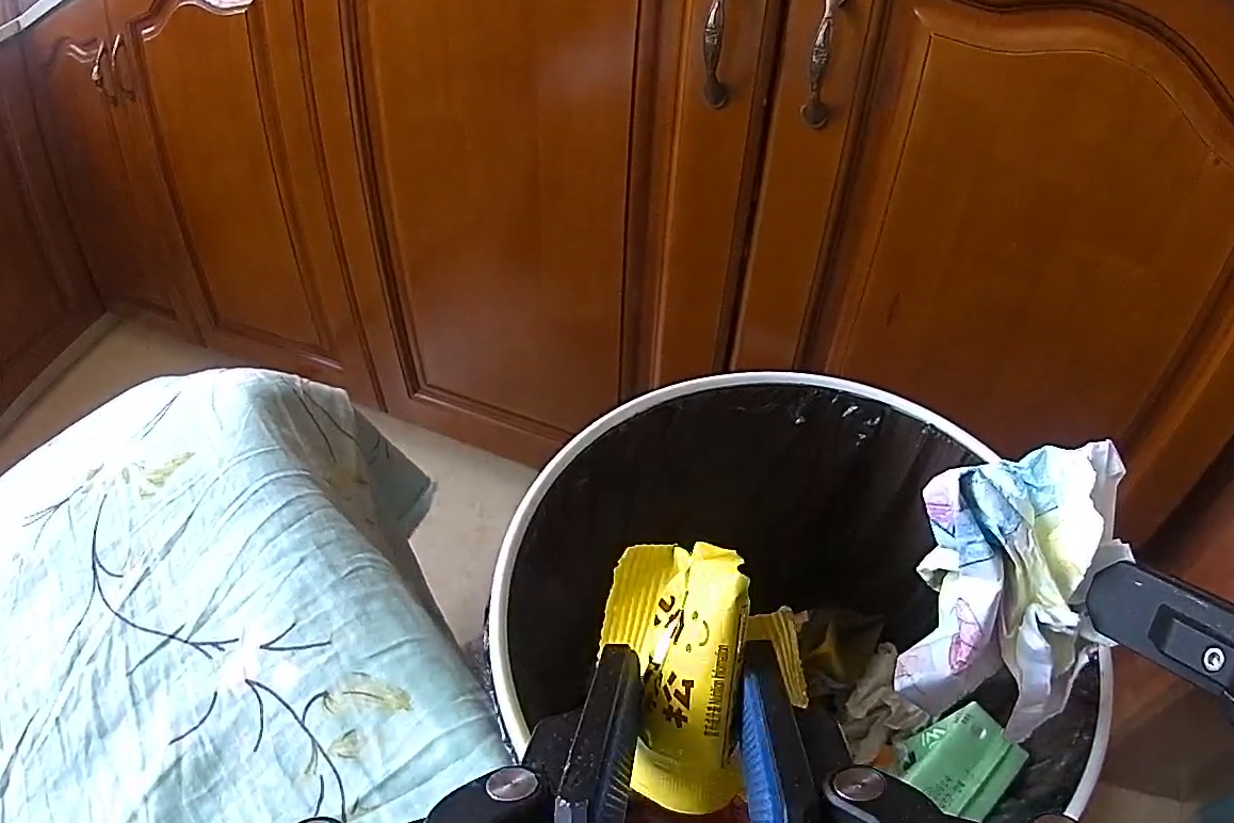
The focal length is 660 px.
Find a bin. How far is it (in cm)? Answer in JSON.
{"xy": [818, 479], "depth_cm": 27.1}
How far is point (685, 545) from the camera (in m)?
0.273
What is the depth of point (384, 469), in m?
0.366
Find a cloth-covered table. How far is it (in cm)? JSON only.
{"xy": [127, 606], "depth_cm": 18.6}
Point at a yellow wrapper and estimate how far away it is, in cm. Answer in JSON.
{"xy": [681, 638], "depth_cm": 11.4}
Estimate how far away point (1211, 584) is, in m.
0.482
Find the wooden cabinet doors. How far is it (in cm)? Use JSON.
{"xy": [521, 147], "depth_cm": 47.8}
